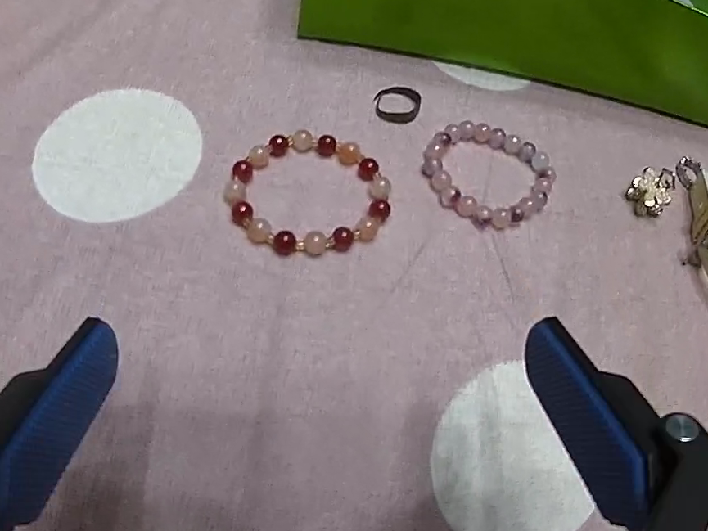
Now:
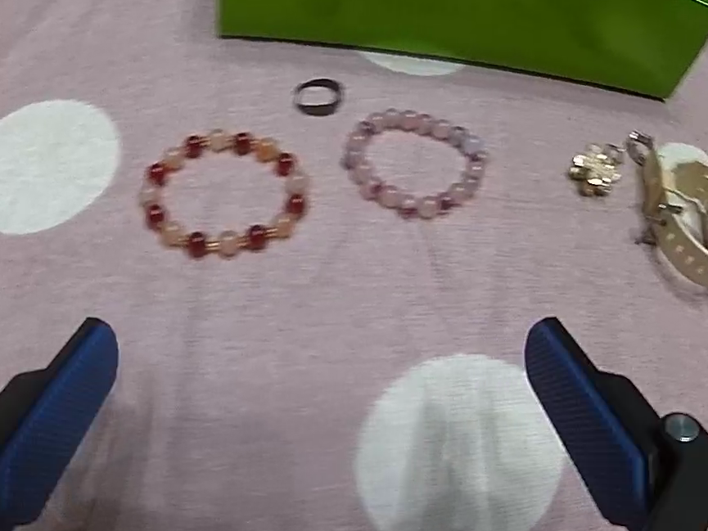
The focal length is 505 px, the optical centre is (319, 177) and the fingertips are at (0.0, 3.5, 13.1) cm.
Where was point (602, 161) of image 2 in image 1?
[657, 184]
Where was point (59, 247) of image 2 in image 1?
[140, 238]
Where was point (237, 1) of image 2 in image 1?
[317, 3]
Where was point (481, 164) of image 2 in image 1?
[549, 180]
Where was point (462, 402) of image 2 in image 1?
[526, 404]
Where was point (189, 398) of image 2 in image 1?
[273, 394]
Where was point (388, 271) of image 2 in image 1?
[463, 278]
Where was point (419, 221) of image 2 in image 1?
[492, 231]
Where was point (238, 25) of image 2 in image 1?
[317, 28]
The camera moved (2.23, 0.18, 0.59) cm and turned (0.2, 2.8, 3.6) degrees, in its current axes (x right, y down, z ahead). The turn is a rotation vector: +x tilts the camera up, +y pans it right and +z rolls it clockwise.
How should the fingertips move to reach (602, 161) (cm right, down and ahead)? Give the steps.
In image 1: (657, 184)
Lens distortion: too large to triangulate
Depth: about 20.4 cm
Right of the camera: about 12.9 cm
Down from the camera: about -0.7 cm
From the fingertips = (right, down, depth) - fingertips = (12.9, -0.7, 20.4) - (0.0, 3.5, 13.1) = (12.9, -4.2, 7.3) cm
Between the fingers? no
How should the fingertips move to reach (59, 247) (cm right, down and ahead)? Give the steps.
In image 1: (140, 238)
Lens distortion: too large to triangulate
Depth: about 16.2 cm
Right of the camera: about -9.3 cm
Down from the camera: about 2.5 cm
From the fingertips = (right, down, depth) - fingertips = (-9.3, 2.5, 16.2) - (0.0, 3.5, 13.1) = (-9.3, -1.0, 3.1) cm
Between the fingers? no
